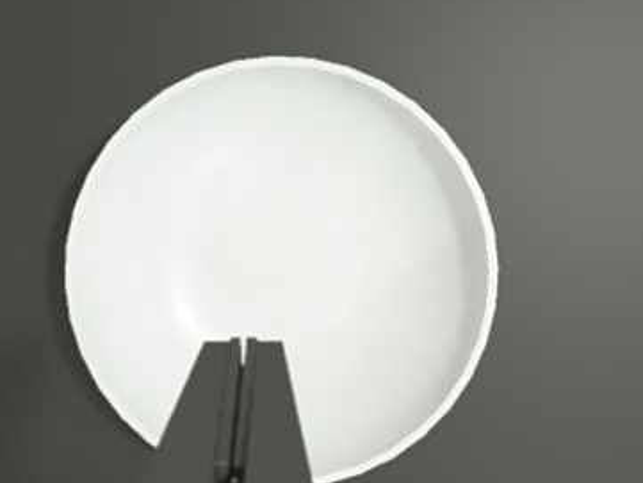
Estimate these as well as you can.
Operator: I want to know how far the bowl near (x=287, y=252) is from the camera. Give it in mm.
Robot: 356 mm.
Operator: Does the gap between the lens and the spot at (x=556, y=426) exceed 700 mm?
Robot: No.
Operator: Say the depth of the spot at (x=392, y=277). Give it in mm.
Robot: 355 mm.
